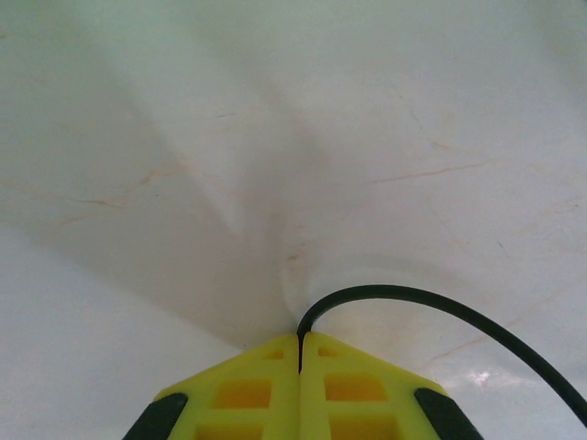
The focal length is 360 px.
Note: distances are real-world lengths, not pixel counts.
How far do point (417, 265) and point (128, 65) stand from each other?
0.287 ft

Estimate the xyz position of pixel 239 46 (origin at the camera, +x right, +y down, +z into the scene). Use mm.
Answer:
(-13, -42, 87)

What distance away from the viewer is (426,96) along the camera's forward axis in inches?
3.40

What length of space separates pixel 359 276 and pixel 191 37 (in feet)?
0.24

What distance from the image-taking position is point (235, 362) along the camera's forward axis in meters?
0.08

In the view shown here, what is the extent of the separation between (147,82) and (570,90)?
0.10 m

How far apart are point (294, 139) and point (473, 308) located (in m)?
0.06

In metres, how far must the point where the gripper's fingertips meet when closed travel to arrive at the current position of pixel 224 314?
0.02

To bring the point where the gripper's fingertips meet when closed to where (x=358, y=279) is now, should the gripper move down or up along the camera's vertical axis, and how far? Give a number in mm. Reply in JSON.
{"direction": "up", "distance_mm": 20}

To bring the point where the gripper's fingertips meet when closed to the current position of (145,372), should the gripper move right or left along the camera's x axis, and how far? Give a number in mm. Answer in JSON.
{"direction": "left", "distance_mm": 42}

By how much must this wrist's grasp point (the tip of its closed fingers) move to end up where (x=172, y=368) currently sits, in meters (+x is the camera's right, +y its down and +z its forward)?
(-0.034, 0.005, 0.002)

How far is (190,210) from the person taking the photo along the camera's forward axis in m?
0.09

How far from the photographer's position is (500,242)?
0.09 m

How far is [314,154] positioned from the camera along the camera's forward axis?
89 mm

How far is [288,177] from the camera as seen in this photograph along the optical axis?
9.0cm

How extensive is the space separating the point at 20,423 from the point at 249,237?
84 mm

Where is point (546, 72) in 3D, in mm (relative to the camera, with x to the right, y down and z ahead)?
(60, -35, 85)

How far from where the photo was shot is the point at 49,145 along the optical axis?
0.09m

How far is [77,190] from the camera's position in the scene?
92mm

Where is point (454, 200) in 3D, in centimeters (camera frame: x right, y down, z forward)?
(3.9, -0.5, 8.8)

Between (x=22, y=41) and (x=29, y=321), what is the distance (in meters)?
0.07

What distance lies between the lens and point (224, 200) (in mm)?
91
